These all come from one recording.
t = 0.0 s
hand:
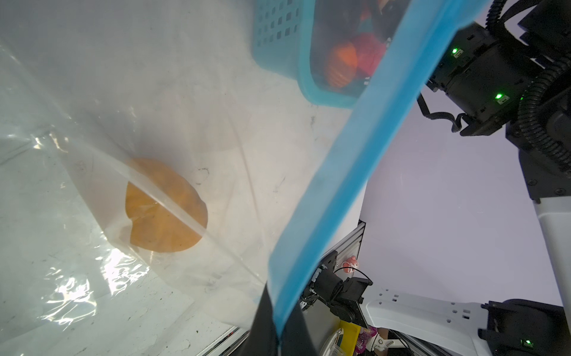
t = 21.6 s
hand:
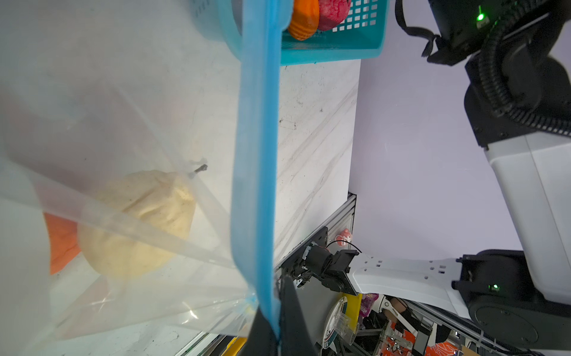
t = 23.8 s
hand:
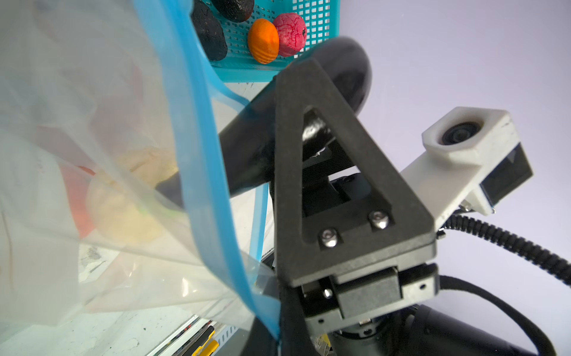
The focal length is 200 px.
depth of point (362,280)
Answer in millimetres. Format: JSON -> {"answer_mm": 85}
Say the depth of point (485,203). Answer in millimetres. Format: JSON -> {"answer_mm": 112}
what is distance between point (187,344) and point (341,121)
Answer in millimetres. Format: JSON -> {"answer_mm": 474}
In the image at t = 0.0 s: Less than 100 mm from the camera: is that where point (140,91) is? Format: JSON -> {"answer": false}
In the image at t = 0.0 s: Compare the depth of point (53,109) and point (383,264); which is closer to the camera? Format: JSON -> {"answer": "point (53,109)"}
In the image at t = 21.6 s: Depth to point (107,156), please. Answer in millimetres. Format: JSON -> {"answer_mm": 194}
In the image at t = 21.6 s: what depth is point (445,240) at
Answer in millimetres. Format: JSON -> {"answer_mm": 617}
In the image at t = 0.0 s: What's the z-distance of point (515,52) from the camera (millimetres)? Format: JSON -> {"answer_mm": 182}
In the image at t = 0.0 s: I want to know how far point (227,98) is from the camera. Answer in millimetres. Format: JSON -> {"answer_mm": 226}
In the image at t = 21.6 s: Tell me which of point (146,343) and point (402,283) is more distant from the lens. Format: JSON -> {"answer": "point (402,283)"}
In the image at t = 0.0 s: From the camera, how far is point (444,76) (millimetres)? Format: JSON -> {"answer_mm": 211}
